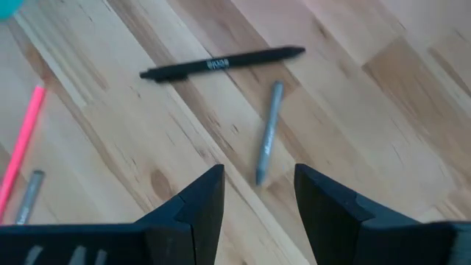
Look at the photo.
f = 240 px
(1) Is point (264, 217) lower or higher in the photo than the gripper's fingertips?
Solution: lower
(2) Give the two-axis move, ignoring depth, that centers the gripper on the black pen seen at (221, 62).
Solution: 2.7 centimetres to the left, 4.1 centimetres up
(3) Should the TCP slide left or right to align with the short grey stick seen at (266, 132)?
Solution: right
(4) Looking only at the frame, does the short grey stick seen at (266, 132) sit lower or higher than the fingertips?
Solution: higher
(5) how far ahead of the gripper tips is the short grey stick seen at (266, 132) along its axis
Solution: 9.1 centimetres
